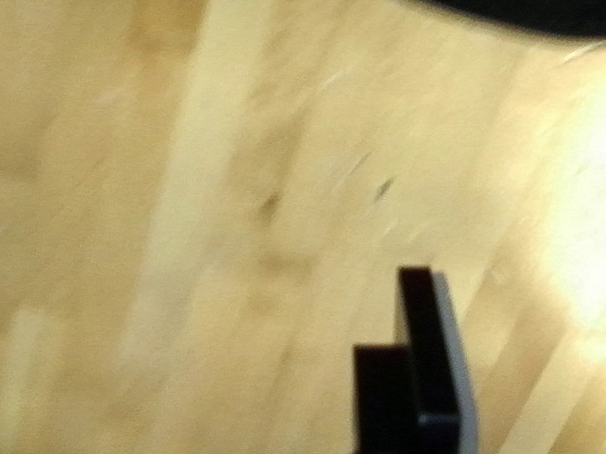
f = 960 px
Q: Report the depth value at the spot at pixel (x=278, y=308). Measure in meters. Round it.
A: around 0.50 m
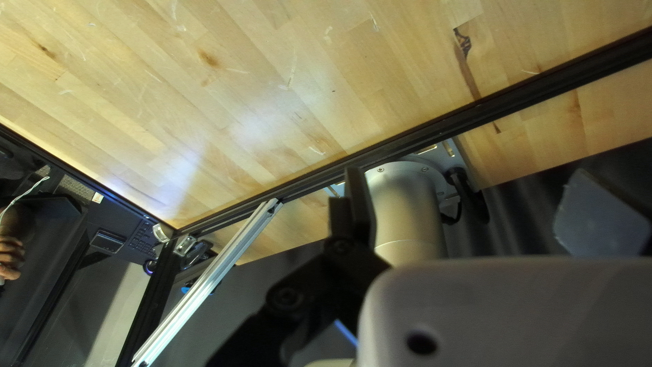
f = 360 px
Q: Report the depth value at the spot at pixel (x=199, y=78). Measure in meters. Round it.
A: around 0.39 m
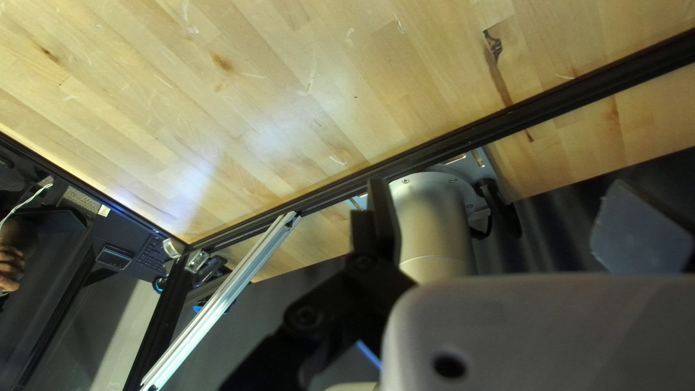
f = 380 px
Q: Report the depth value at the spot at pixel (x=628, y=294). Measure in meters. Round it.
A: around 0.08 m
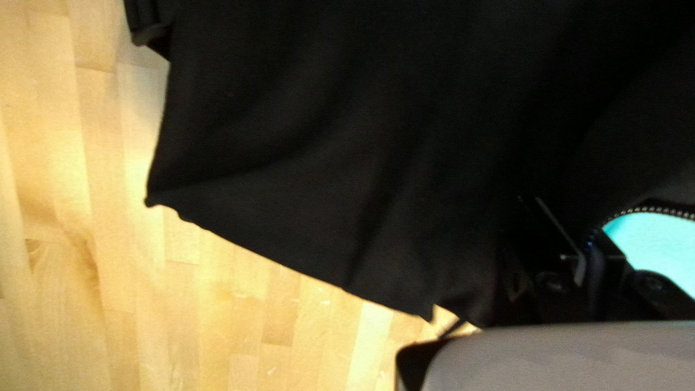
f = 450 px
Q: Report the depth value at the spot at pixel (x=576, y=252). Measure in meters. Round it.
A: around 0.12 m
